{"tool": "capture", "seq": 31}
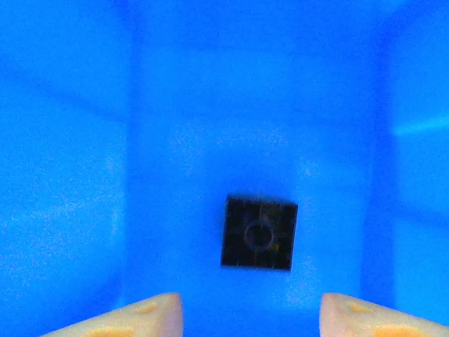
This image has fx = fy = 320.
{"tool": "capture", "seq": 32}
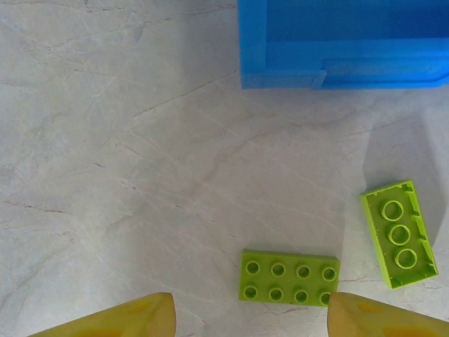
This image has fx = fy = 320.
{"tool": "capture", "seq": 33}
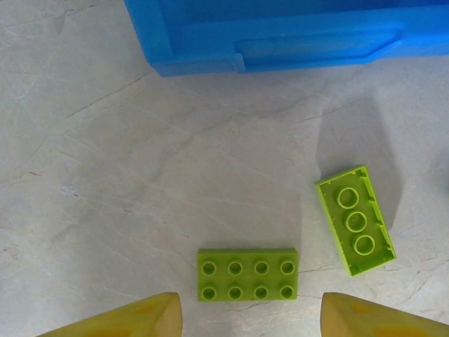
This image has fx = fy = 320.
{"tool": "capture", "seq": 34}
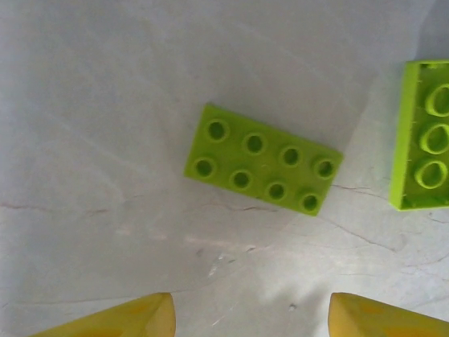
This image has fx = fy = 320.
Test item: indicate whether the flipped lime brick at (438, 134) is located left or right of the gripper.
right
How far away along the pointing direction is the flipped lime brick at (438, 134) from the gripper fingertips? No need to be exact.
7 cm
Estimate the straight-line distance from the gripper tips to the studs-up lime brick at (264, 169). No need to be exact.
6 cm
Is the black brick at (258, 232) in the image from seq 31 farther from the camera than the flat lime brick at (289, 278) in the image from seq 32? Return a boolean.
false
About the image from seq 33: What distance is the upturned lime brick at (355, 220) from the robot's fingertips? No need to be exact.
12 cm
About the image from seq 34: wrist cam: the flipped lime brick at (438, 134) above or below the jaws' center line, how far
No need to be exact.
3 cm up
